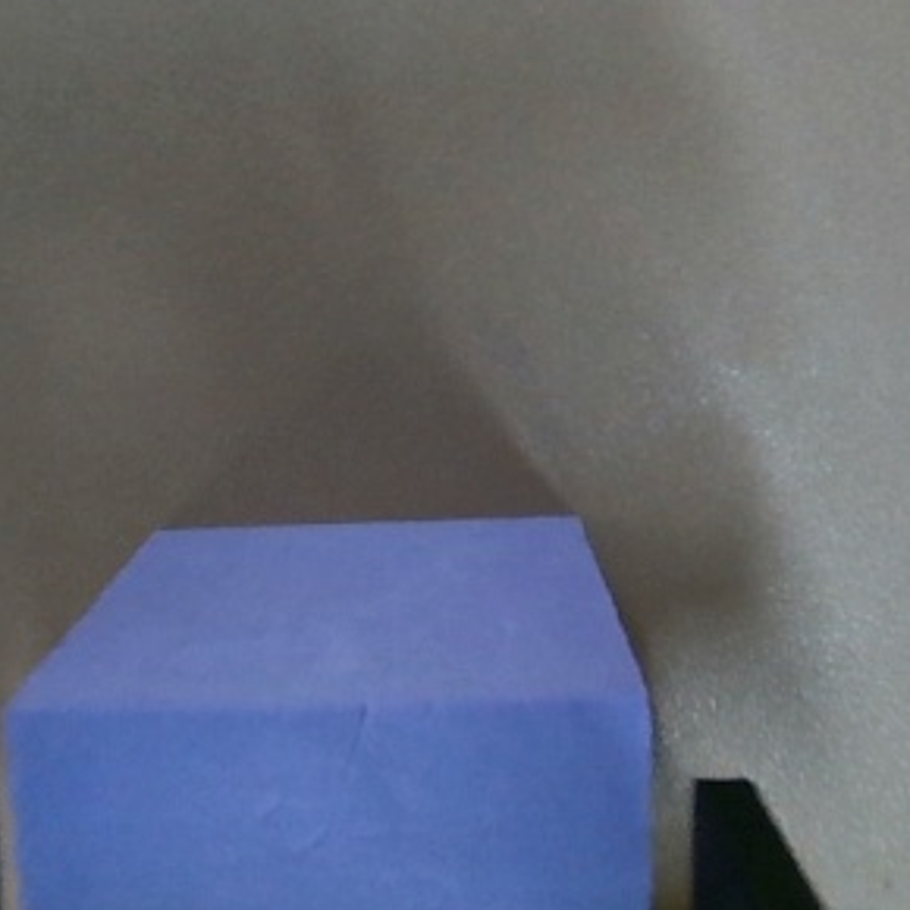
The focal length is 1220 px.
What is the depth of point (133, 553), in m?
0.17
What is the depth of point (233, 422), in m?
0.16
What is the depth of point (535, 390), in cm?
16.1
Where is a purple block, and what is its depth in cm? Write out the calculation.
Location: (331, 767)
Edge pixels: (17, 815), (647, 815)
Apparent size = 647 − 17 = 630 px
Real size ≈ 5.5 cm
Depth = focal length × real size / apparent size = 1220 × 5.5 / 630 = 10.7 cm
